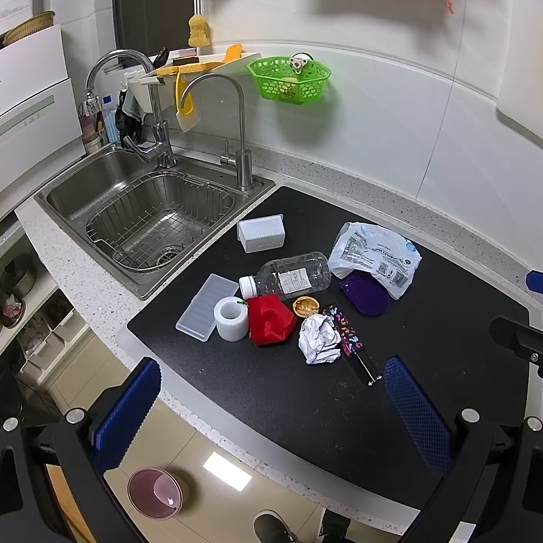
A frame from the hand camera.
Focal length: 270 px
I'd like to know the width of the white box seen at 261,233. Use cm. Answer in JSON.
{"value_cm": 7.6}
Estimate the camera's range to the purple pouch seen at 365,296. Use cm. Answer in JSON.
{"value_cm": 39.5}
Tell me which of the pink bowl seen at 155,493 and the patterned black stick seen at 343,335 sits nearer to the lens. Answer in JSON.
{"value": "patterned black stick"}
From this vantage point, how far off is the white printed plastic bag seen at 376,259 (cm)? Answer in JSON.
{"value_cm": 38.2}
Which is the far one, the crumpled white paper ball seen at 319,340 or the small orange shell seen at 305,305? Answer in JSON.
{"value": "small orange shell"}
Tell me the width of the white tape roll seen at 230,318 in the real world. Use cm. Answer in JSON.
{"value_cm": 4.1}
